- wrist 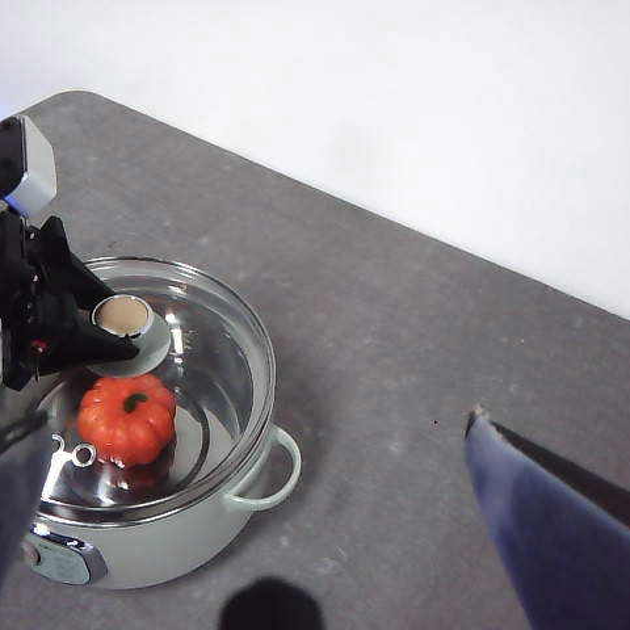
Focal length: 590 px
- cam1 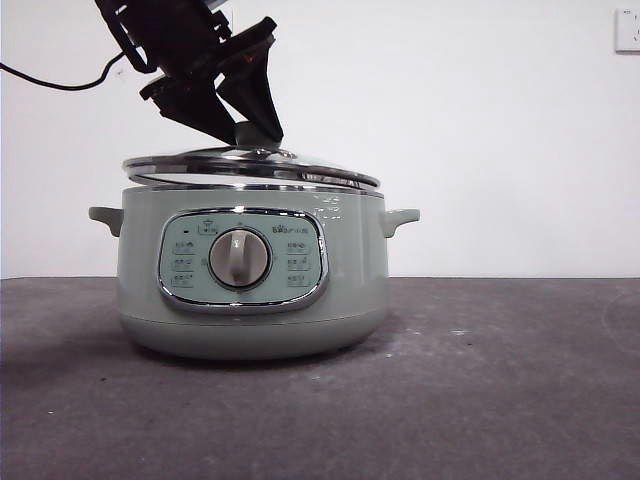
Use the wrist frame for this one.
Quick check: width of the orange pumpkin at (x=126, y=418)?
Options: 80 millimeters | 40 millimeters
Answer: 80 millimeters
